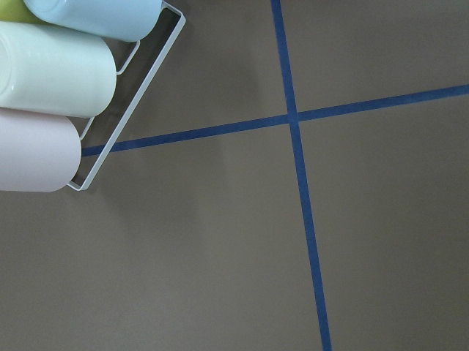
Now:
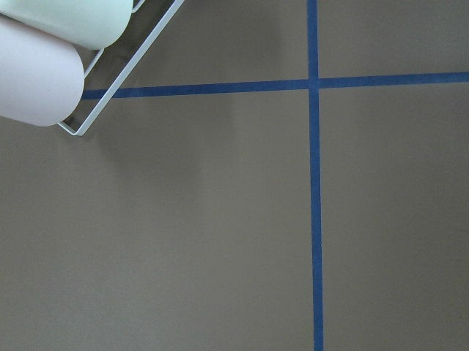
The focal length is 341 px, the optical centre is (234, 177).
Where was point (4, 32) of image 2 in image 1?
[5, 122]
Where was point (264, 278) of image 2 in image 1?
[270, 305]
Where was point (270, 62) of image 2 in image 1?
[250, 103]
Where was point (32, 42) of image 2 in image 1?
[31, 125]
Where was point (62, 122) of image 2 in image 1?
[69, 181]
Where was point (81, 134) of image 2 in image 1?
[86, 188]
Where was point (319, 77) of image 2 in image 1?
[298, 111]
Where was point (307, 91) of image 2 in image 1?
[288, 125]
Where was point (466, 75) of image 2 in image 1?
[436, 93]
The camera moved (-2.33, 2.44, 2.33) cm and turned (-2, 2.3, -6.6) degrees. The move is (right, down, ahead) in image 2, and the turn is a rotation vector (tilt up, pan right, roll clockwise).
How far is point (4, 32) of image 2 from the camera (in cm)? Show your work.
Match in image 1: (5, 122)
Lens distortion: small
Without the rotation = (5, 122) rotated by (2, -2.3, 6.6) degrees = (-8, 80)
Parallax in y = 80 - 32 = 48 px
Pixels from centre = 80 - 177 = -97 px
Depth = (focal length * move down - pixels from centre * move ahead) / parallax = (341 * 2.44 - (-97) * 2.33) / 48 = (832.04 - (-226.01)) / 48 = 1058.05 / 48 = 22.0 cm
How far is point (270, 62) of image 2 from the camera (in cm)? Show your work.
Match in image 1: (250, 103)
Lens distortion: small
Without the rotation = (250, 103) rotated by (2, -2.3, 6.6) degrees = (246, 92)
Parallax in y = 92 - 62 = 30 px
Pixels from centre = 92 - 177 = -85 px
Depth = (focal length * move down - pixels from centre * move ahead) / parallax = (341 * 2.44 - (-85) * 2.33) / 30 = (832.04 - (-198.05)) / 30 = 1030.09 / 30 = 34.3 cm
